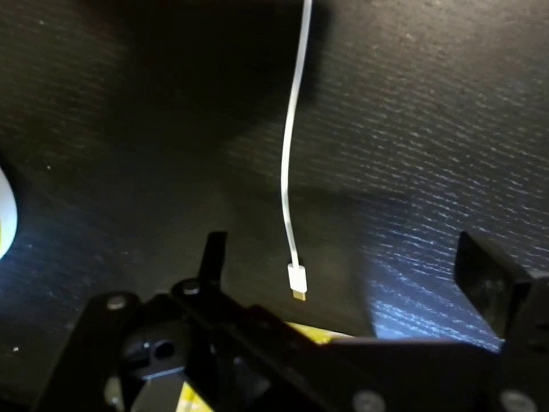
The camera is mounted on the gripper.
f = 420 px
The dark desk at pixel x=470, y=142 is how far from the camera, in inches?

That's 7.9in.

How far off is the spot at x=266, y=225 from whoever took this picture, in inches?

It's roughly 8.9in from the lens.

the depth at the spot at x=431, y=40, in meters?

Estimated at 0.178m.

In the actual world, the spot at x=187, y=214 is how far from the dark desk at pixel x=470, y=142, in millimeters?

About 146mm.

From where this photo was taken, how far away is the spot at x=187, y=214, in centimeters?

Around 22.5cm.

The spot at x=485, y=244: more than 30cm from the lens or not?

No.

